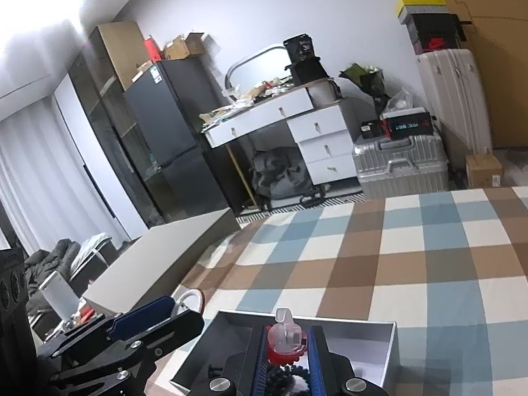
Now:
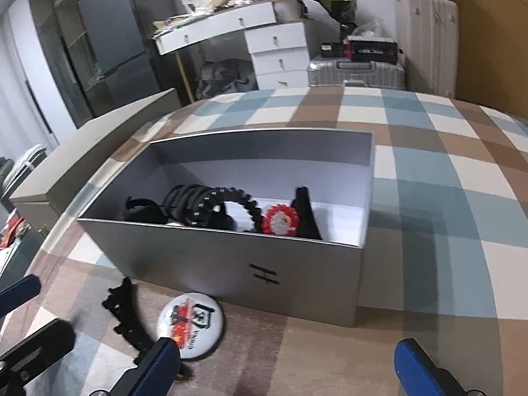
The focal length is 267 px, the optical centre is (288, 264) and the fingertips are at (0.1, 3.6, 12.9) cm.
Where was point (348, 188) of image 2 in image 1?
[378, 354]
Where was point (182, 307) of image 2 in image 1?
out of view
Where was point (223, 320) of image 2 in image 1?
out of view
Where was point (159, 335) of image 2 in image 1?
out of view
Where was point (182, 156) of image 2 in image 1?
[248, 323]
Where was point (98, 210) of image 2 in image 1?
[185, 374]
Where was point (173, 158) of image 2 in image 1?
[241, 323]
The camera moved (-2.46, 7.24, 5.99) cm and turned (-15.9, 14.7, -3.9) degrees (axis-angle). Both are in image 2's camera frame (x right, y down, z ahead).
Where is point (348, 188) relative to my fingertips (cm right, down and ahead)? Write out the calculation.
In image 1: (378, 354)
Lens distortion: too large to triangulate
Depth ≈ 18.0 cm
Right of the camera ≈ 4.2 cm
Down from the camera ≈ -5.3 cm
From the fingertips = (right, down, depth) − fingertips = (4.2, -5.3, 18.0) − (0.1, 3.6, 12.9) = (4.1, -8.9, 5.1) cm
Would closing now pinch that exact spot? no
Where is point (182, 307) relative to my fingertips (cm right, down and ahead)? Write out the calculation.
In image 1: out of view, so can't triangulate
Depth ≈ 15.3 cm
Right of the camera ≈ -6.5 cm
Down from the camera ≈ 2.7 cm
From the fingertips = (right, down, depth) − fingertips = (-6.5, 2.7, 15.3) − (0.1, 3.6, 12.9) = (-6.6, -0.9, 2.4) cm
Would closing now pinch that exact spot? no
